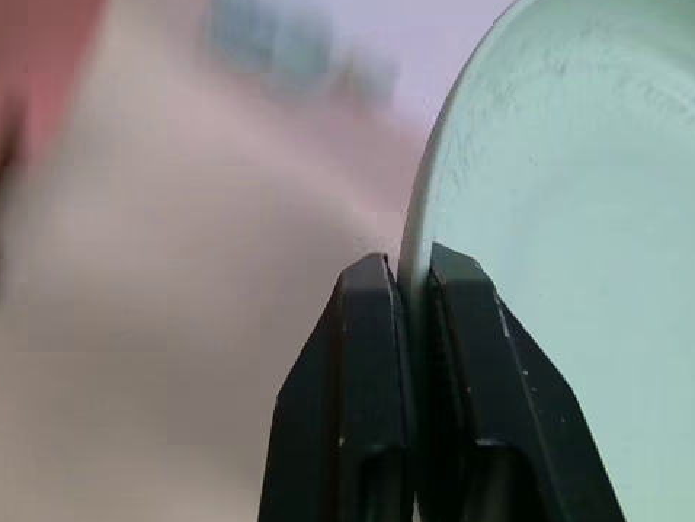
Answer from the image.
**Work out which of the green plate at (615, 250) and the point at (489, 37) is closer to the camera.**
The point at (489, 37).

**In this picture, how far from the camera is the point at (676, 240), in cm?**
15.8 cm.

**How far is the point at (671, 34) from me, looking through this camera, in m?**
0.163 m.

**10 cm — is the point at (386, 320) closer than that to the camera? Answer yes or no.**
Yes.

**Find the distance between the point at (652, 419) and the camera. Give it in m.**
0.134 m.

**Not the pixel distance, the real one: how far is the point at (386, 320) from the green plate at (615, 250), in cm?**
9.5 cm.

